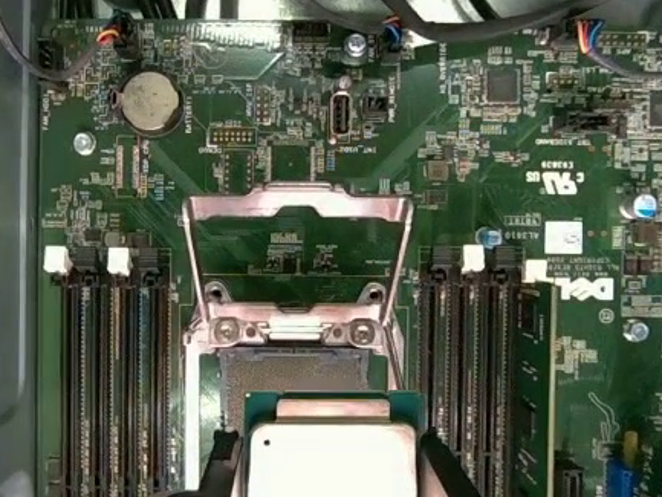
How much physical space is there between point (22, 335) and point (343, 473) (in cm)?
12.2

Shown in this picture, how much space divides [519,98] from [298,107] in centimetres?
7.8

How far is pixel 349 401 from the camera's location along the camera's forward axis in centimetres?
15.3

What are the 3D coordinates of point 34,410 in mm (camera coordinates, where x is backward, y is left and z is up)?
(-207, 104, -57)

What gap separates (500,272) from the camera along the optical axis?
0.665ft

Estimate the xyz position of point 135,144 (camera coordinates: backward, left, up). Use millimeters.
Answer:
(-208, 69, 36)

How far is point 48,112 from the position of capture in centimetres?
20.5

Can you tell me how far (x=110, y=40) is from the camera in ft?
0.616

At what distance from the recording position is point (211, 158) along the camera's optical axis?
210 millimetres

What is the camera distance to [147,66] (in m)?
0.208

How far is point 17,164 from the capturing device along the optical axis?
195 mm

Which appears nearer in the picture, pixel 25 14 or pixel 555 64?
pixel 25 14

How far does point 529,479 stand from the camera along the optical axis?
0.655 ft

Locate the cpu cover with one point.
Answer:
(295, 202)

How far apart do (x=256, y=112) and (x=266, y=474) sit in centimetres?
12.2

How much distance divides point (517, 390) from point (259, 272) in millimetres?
97
